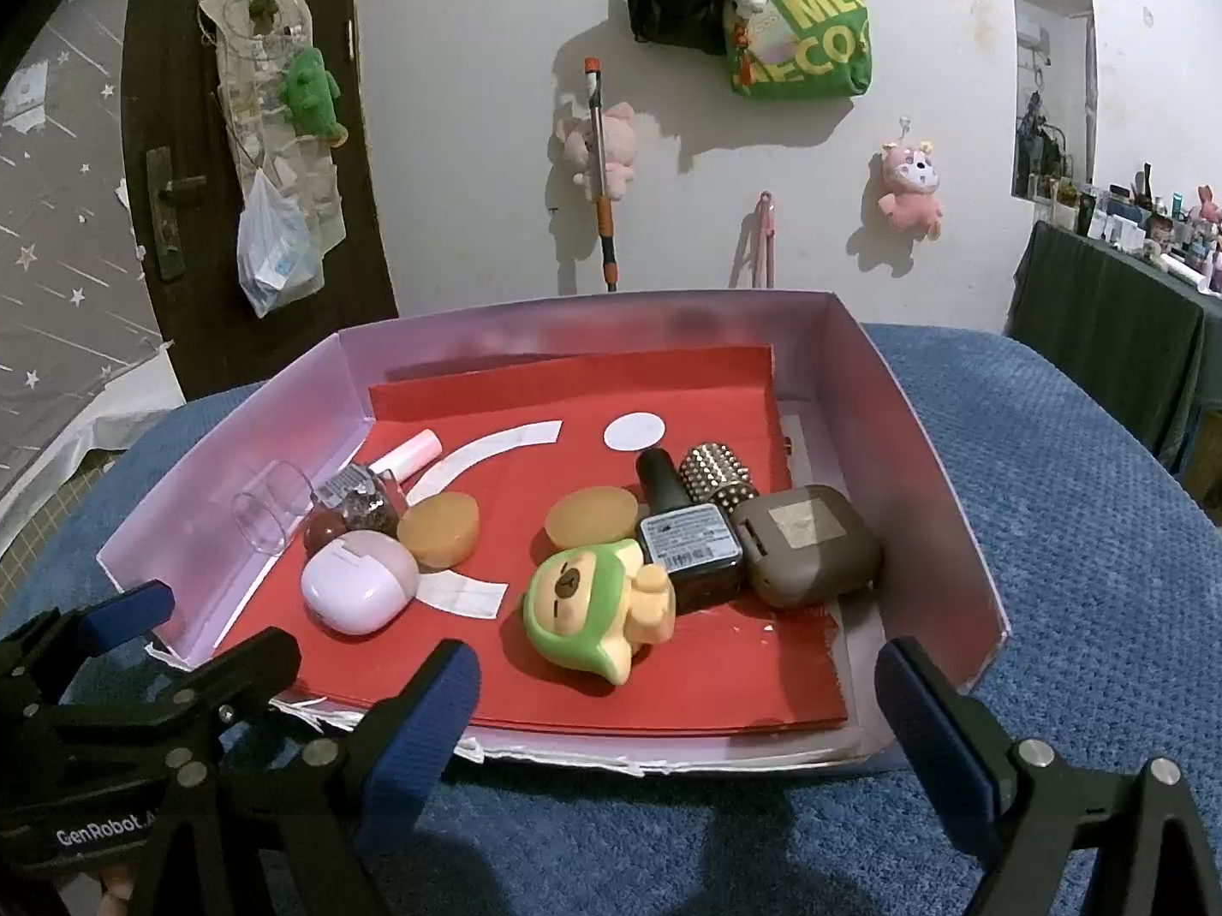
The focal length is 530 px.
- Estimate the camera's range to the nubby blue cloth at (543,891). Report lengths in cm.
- 10.9 cm
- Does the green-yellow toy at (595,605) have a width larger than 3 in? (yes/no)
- no
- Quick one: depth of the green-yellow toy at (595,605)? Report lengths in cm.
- 14.8 cm
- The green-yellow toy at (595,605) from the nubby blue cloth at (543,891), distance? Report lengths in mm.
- 85 mm
